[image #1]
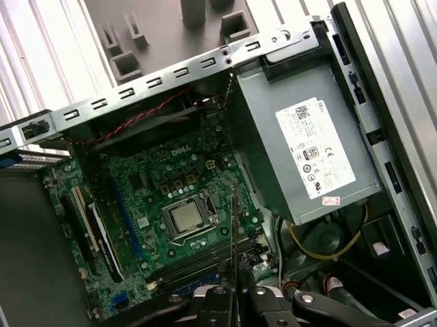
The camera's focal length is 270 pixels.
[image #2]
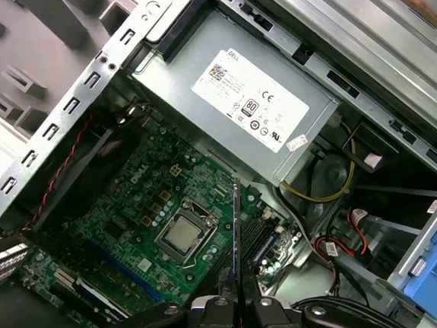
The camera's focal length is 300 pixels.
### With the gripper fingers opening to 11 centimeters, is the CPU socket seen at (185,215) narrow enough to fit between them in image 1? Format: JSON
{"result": true}

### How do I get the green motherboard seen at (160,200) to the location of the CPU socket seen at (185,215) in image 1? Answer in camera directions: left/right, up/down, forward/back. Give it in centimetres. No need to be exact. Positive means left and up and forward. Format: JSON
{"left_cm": -3, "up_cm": -2, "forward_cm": 0}

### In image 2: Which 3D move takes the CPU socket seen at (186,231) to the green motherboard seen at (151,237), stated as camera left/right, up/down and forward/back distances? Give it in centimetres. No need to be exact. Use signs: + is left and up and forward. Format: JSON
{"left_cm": 4, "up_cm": -1, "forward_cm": 0}

